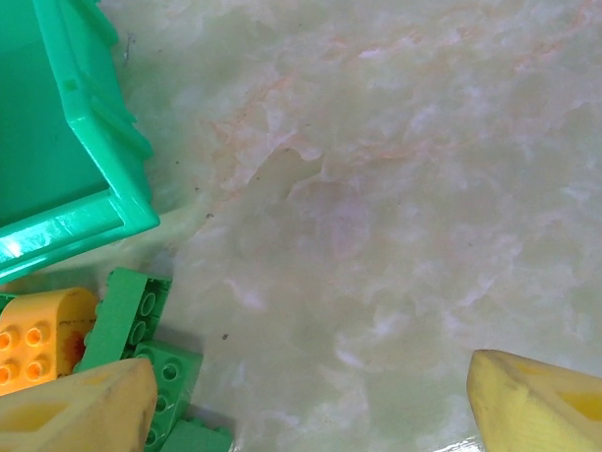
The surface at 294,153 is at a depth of 236 millimetres.
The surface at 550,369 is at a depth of 77 millimetres.
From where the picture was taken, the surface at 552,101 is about 226 millimetres away.
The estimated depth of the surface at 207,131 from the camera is 245 millimetres.
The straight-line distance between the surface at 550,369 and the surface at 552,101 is 207 millimetres.
